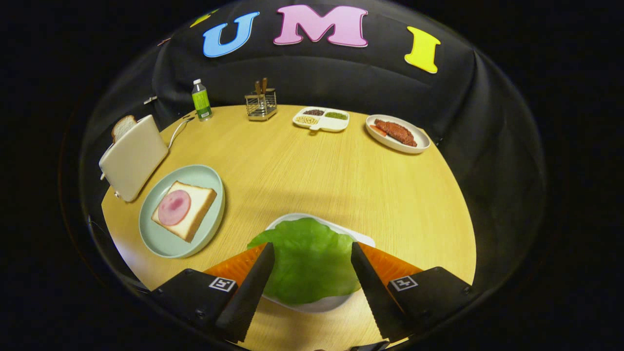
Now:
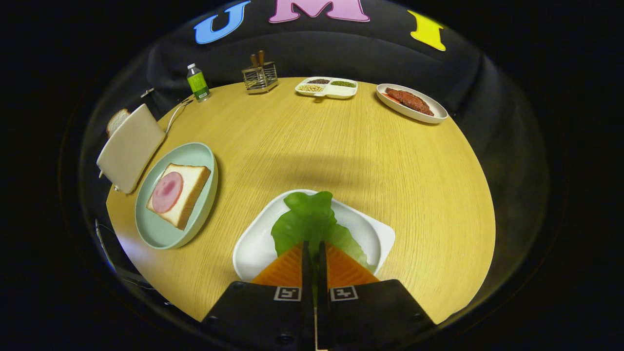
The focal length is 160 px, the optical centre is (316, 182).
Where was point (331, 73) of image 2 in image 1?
[326, 101]
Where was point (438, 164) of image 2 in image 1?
[417, 191]
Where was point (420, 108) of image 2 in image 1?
[405, 139]
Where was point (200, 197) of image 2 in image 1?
[207, 215]
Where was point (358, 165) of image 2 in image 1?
[345, 194]
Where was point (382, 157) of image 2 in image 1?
[366, 188]
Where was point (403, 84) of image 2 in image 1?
[392, 113]
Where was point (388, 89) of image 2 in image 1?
[376, 121]
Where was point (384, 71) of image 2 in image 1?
[375, 99]
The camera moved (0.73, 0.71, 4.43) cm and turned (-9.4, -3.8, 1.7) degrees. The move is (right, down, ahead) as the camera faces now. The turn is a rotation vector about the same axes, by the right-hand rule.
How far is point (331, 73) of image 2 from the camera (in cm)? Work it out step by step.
Match in image 1: (326, 101)
Lens distortion: too large to triangulate
Depth ≈ 47.4 cm
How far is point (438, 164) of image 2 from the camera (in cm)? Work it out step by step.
Match in image 1: (417, 191)
Lens distortion: too large to triangulate
Depth ≈ 21.4 cm
